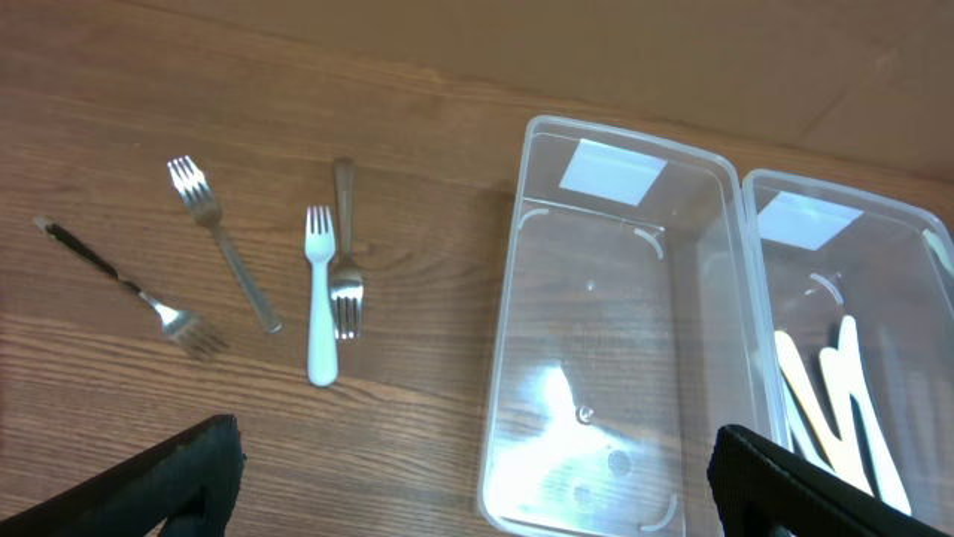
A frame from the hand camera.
In the camera's view, which direction should the gripper travel to get farther from the metal fork at (203, 206), left or right?
right
From the camera's perspective, should a hand pushing the white plastic fork at (319, 230) sideways away from the gripper start on its left or right side?
right
Suppose the metal fork at (203, 206) stays put and the gripper edges right from the camera's view. Does the gap between them shrink?
no
To lose sight of the white plastic fork at (319, 230) as quickly as possible by panning, which way should the camera go, left or right?
right
